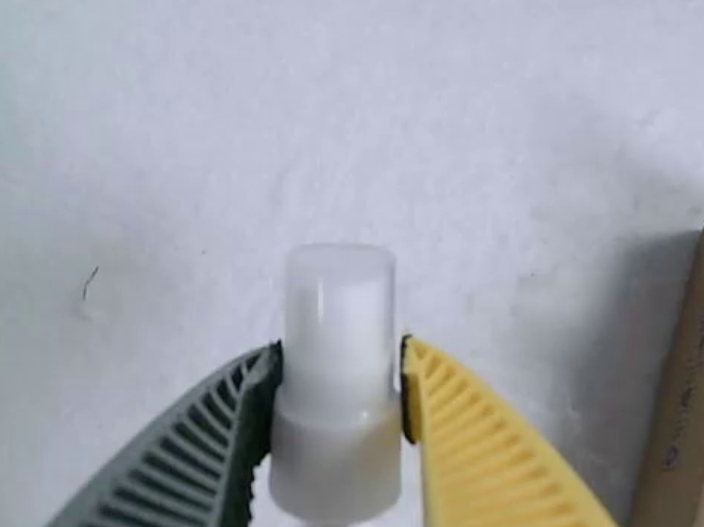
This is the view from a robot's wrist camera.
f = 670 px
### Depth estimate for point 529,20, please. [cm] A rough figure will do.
34

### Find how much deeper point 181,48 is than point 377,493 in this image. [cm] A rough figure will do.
19

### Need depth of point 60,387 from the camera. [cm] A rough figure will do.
26

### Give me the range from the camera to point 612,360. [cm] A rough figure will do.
27

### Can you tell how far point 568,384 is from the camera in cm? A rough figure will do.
27

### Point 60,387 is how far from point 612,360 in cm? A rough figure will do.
21

